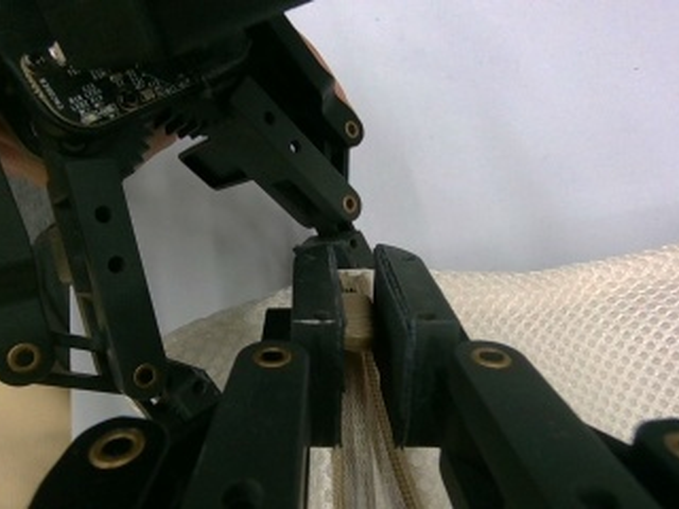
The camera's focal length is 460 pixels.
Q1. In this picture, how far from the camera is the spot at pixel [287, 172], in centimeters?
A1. 12.6 cm.

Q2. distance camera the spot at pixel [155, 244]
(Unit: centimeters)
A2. 18.6 cm.

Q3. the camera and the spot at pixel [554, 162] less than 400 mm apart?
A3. Yes.

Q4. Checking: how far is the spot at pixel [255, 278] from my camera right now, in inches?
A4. 7.1 in.

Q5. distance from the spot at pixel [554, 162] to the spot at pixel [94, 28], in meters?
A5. 0.182 m.

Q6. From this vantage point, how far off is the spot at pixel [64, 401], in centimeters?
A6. 21.2 cm.

